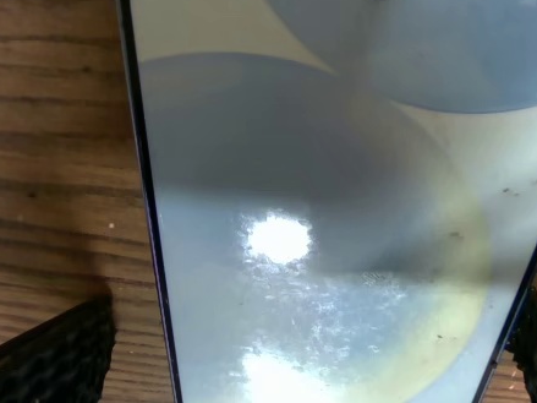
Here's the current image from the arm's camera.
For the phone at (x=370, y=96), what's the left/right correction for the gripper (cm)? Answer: Right by 1.2 cm
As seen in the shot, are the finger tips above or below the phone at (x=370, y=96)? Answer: Below
